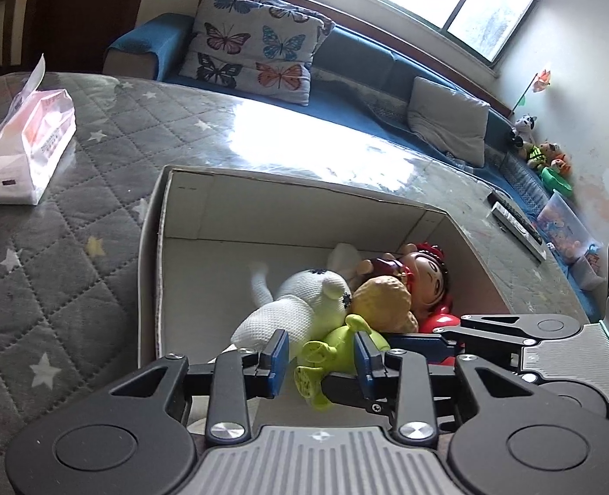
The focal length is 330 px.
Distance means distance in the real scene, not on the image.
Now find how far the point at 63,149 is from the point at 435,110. 194.2 cm
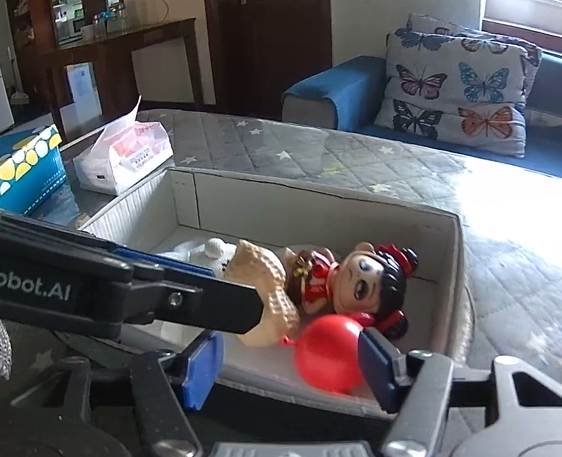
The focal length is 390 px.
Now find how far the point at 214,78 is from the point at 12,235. 262.2 cm
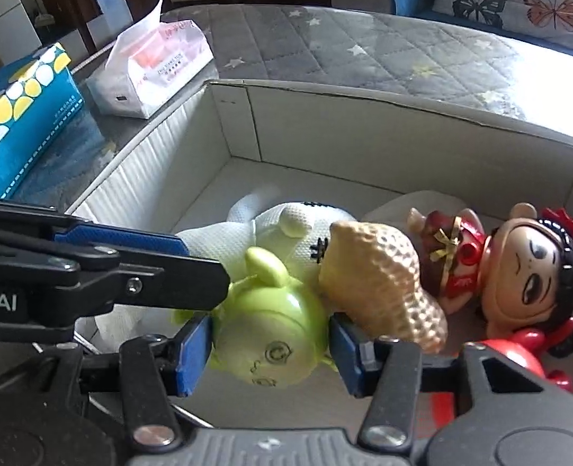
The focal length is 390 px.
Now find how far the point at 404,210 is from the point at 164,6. 300.5 cm
